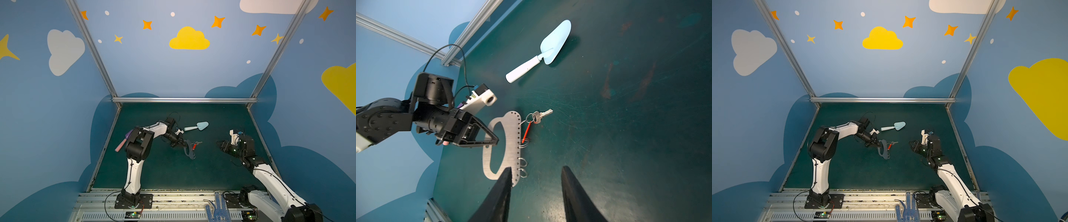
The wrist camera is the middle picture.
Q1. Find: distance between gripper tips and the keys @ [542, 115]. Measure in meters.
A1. around 0.179 m

